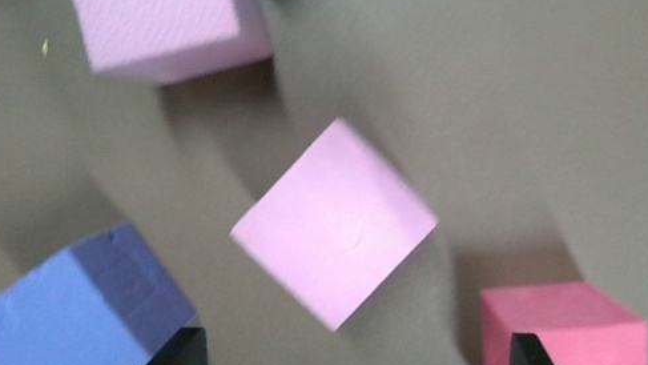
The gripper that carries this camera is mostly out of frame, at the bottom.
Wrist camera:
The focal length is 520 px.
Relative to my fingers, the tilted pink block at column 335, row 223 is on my left.
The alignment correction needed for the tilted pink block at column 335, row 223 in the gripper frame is 1.2 centimeters to the left and 3.4 centimeters up.
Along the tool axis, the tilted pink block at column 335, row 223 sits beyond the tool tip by 4.9 centimeters.
